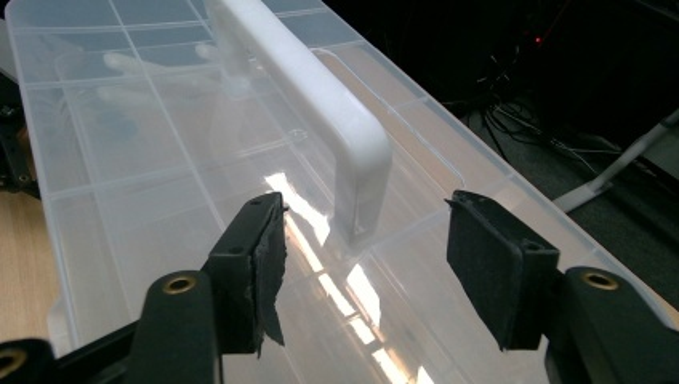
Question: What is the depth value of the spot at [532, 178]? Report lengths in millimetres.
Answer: Close to 1509 millimetres.

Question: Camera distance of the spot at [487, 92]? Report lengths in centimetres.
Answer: The depth is 169.2 centimetres.

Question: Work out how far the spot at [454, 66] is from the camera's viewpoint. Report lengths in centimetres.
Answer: Roughly 157.0 centimetres.

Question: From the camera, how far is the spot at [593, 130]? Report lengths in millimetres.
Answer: Roughly 1744 millimetres from the viewpoint.

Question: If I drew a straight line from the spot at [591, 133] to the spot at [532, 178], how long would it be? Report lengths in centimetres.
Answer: Around 55.7 centimetres.

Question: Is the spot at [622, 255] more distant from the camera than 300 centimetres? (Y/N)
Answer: N.

